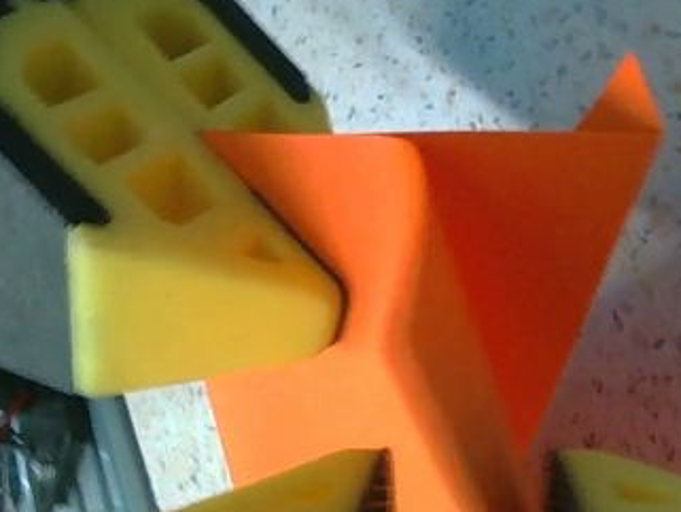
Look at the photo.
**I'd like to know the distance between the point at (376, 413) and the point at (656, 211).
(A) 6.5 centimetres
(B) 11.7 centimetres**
A

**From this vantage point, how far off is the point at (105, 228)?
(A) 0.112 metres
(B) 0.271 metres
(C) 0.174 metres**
A

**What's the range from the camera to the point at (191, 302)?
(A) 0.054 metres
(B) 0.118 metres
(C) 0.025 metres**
B

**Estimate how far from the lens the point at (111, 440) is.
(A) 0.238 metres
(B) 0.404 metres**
B

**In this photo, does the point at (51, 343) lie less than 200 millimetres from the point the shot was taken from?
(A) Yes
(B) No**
A

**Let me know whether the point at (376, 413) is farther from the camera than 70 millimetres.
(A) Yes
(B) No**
A

